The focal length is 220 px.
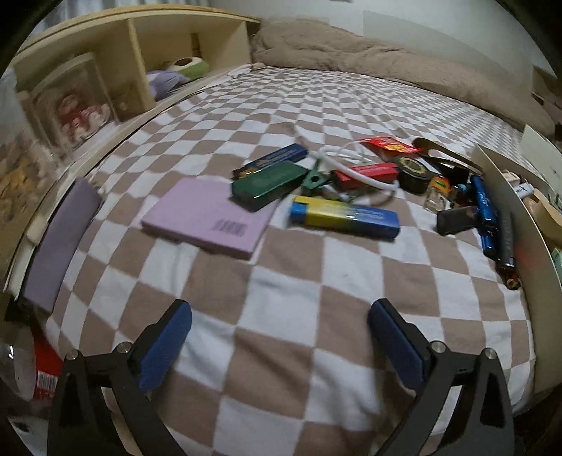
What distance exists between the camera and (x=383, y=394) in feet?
0.248

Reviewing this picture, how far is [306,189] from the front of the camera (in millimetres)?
163

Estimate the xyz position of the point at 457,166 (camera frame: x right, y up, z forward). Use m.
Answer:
(0.213, 0.088, 0.180)

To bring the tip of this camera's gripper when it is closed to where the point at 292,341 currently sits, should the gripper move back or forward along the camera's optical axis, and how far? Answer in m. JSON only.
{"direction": "back", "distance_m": 0.034}

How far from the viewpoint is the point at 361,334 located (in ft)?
0.316

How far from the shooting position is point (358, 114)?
1.118 feet

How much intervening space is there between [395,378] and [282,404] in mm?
57

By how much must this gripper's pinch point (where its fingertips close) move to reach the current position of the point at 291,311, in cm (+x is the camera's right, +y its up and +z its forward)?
(0.6, -0.1, -2.4)

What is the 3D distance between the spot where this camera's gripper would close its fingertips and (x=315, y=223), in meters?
0.054

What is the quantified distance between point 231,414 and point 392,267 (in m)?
0.124

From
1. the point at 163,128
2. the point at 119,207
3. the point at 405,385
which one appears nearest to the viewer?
the point at 405,385

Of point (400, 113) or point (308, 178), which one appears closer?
point (308, 178)

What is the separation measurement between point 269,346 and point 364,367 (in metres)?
0.048

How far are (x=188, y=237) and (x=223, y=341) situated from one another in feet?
0.237

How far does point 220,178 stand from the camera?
0.603ft

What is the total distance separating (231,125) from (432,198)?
10.72 inches

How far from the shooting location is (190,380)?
0.086 metres

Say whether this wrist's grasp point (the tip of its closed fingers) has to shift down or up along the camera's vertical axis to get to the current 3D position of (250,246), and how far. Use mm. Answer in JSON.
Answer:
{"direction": "up", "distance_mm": 31}

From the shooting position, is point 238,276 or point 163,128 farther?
point 163,128

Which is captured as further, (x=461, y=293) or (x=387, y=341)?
(x=461, y=293)

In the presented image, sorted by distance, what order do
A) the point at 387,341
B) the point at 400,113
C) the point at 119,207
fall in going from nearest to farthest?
the point at 387,341 → the point at 119,207 → the point at 400,113

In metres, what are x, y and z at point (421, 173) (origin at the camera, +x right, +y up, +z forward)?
(0.144, 0.068, 0.176)

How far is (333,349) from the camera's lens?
0.303 ft

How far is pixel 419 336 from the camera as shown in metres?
0.070

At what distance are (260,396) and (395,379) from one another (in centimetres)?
6.6

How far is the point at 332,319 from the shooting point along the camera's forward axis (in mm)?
102

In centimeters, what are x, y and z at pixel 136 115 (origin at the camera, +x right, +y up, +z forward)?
(-31.5, 27.6, 34.0)
